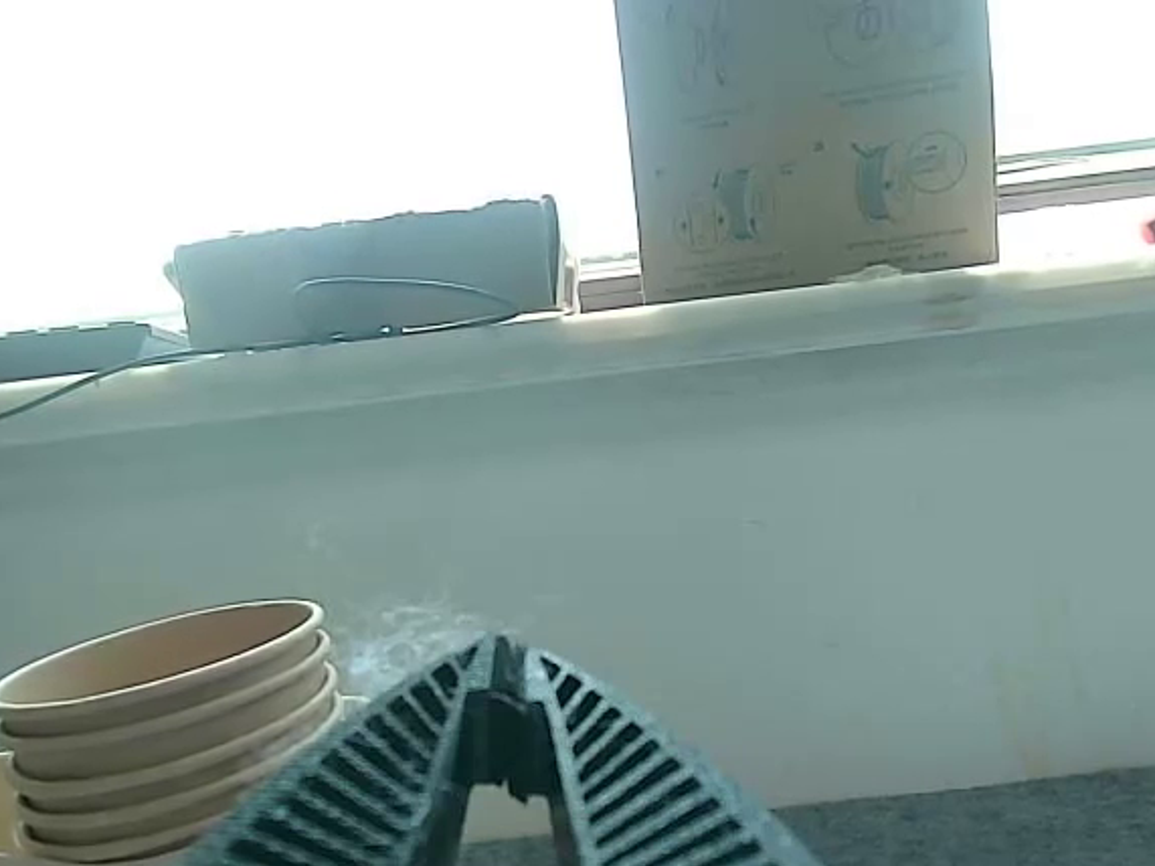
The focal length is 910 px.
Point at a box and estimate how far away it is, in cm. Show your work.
Position in the image: (806, 142)
Opposite edges: (632, 152), (994, 128)
Size in the image = √((994 - 632)² + (152 - 128)²) = 363 px
Actual size ≈ 18.0 cm
Depth = focal length · actual size / size in the image = 910 · 18.0 / 363 = 45.1 cm
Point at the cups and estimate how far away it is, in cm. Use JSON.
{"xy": [174, 709], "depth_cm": 18.6}
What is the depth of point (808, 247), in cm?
48.1
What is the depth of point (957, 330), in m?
0.44
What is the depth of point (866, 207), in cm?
47.2
